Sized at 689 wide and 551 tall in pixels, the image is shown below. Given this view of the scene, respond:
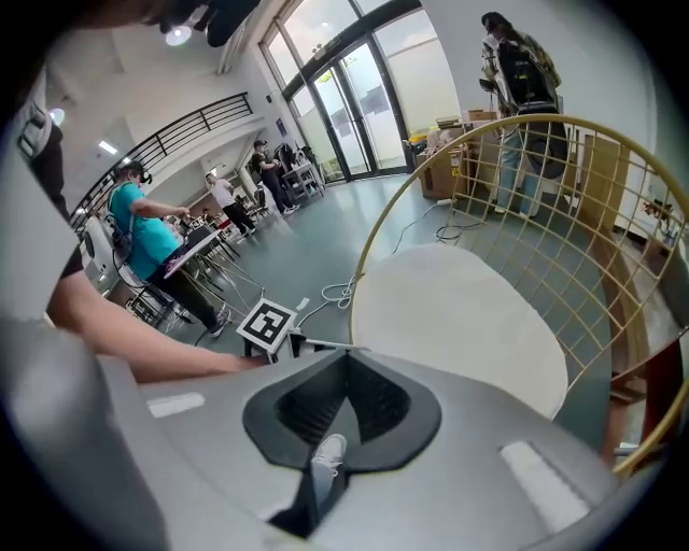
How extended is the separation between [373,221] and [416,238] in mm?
586

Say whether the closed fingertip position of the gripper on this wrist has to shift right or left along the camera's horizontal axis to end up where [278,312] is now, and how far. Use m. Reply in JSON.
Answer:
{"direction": "left", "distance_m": 0.088}

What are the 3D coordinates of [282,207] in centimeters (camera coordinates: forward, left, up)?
(341.4, 144.5, 151.0)

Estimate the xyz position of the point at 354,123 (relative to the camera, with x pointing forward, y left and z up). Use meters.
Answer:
(2.363, -0.156, 2.765)

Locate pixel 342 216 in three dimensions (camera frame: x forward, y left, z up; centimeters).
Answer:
(199.9, 4.3, 71.9)

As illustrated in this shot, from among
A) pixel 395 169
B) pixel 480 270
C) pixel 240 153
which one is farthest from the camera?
pixel 240 153

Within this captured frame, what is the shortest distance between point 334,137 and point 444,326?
12.975ft

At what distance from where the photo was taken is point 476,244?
2.986ft

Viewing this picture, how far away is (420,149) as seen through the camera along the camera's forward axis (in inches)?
67.53

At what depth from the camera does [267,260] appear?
6.198 feet

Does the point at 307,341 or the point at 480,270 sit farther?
the point at 480,270

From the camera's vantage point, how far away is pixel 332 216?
213.6 centimetres

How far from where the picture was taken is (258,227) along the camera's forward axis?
3551 millimetres

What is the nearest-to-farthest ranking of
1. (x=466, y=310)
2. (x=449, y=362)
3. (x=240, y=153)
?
1. (x=449, y=362)
2. (x=466, y=310)
3. (x=240, y=153)

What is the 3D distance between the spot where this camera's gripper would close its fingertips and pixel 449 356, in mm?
186

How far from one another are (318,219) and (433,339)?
2.312 m

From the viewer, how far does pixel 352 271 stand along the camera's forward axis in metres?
1.164

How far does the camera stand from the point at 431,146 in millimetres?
1298

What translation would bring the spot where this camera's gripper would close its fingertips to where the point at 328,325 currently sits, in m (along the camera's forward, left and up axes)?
(0.789, 0.091, -0.242)

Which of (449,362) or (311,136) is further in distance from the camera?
(311,136)

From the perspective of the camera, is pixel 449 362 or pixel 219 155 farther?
pixel 219 155

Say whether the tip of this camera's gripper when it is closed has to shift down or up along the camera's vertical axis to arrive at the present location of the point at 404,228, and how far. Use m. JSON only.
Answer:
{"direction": "up", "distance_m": 0.439}

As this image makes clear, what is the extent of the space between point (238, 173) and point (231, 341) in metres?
8.957

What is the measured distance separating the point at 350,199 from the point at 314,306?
1961 mm

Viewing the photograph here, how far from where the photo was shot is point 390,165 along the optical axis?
8.692 feet

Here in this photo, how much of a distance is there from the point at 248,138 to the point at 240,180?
3.306m

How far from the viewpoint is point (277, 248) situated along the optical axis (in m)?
2.062
